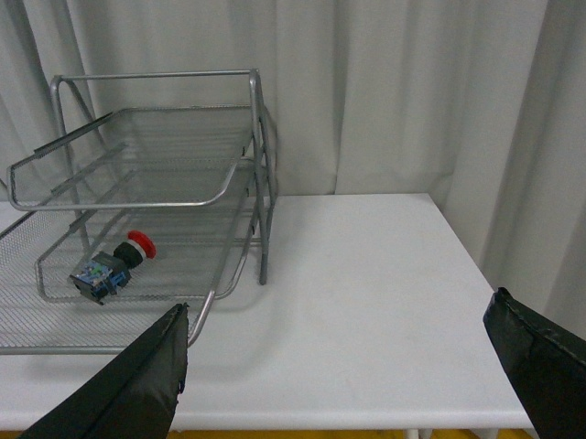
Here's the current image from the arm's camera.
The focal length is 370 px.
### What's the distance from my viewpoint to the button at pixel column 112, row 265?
36.5 cm

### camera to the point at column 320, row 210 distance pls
69.5 cm

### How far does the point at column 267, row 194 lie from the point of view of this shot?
74.7 cm

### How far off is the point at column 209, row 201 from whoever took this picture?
38.9 cm

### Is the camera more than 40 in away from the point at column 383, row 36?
No

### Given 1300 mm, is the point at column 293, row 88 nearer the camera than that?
Yes

